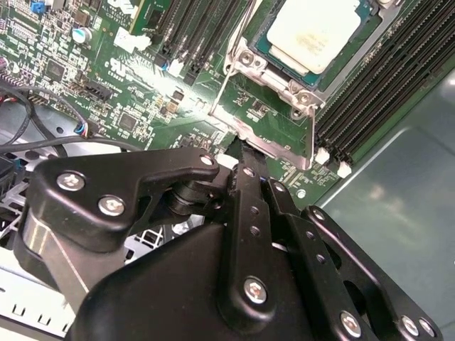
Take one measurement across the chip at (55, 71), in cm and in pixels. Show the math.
Actual size ≈ 1.2 cm
Edges: (46, 66), (62, 75)
Size in pixels = √((62 − 46)² + (75 − 66)²) = 18 px
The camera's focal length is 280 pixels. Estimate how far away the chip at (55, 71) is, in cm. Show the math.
Depth = focal length × actual size ÷ size in pixels = 280 × 1.2 ÷ 18 = 18.7 cm
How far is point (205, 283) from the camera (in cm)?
6.6
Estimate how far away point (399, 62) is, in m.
0.175
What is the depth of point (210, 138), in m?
0.213
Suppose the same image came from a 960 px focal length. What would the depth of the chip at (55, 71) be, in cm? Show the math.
Depth = focal length × actual size ÷ size in pixels = 960 × 1.2 ÷ 18 = 64.0 cm
